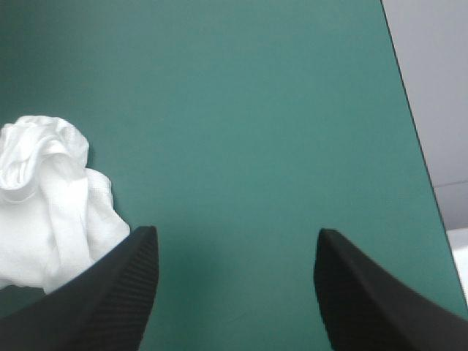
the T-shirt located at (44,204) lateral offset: 16.2 cm to the left
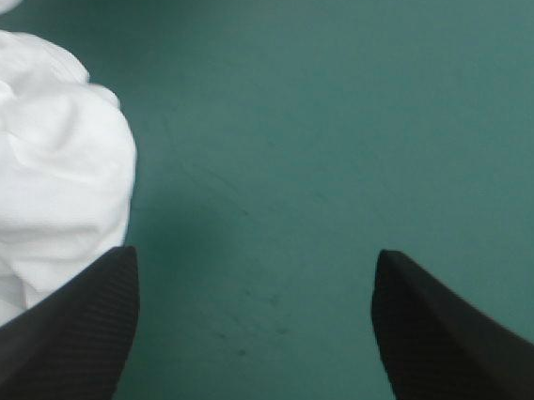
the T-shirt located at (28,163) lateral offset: 12.8 cm to the left
